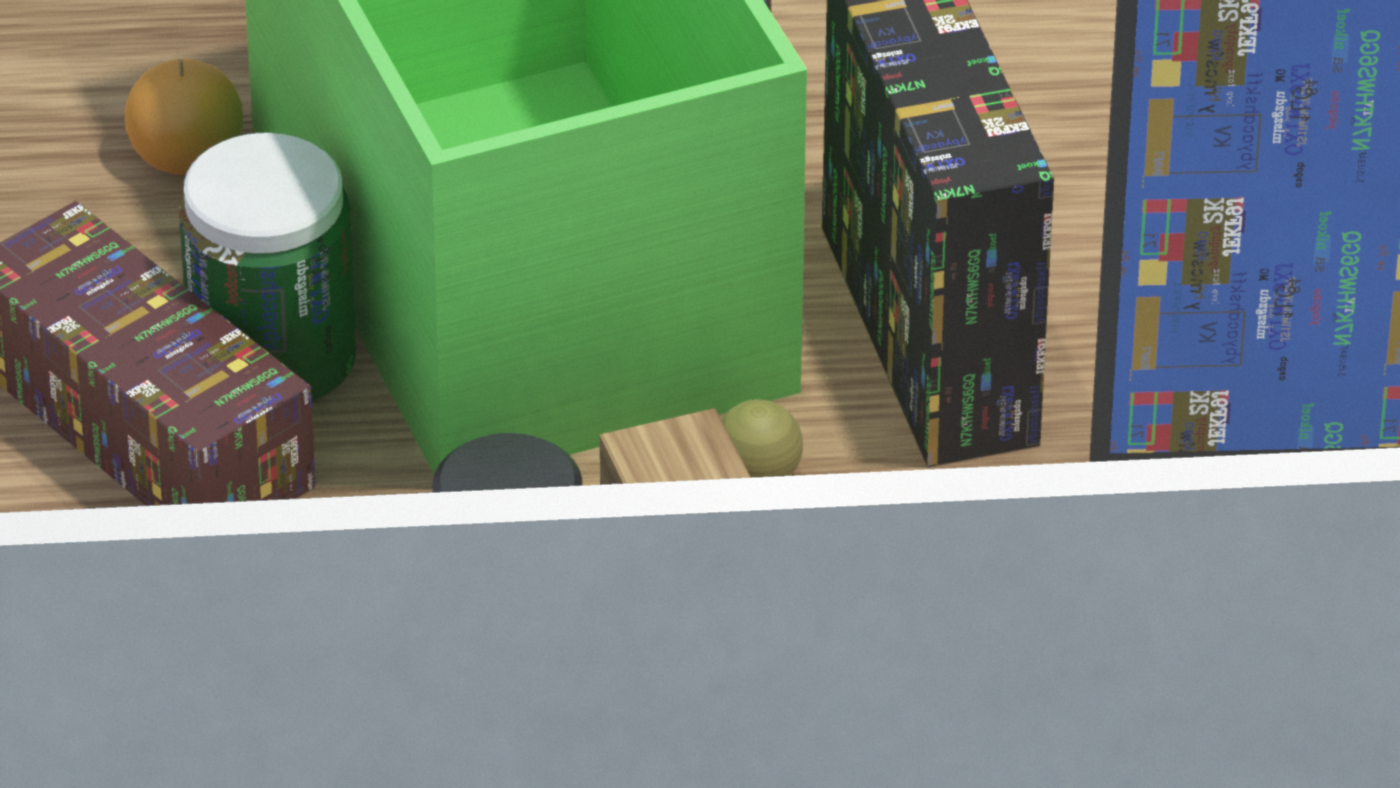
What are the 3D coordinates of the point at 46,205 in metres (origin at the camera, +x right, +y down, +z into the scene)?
(-0.353, -0.102, 3.561)

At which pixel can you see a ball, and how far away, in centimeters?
(765, 438), 336.6 centimeters

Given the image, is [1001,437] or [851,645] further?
[1001,437]

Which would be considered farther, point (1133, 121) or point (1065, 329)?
point (1065, 329)

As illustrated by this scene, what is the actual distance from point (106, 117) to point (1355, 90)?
2.666 ft

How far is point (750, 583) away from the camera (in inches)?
112.90

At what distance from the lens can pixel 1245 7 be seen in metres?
3.07

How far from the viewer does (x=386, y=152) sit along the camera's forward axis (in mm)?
3329

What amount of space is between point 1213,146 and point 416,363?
0.47m

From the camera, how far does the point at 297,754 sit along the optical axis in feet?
9.58

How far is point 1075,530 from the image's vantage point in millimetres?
2860

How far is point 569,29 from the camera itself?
362.8 cm

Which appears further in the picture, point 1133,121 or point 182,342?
point 182,342

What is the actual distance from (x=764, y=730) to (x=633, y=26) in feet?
2.32

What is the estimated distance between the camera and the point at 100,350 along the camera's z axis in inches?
132.60

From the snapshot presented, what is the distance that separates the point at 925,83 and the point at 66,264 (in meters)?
0.46

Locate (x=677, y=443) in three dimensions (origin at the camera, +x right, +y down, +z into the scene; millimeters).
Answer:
(-11, 25, 3304)

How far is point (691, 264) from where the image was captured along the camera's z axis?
11.028 ft
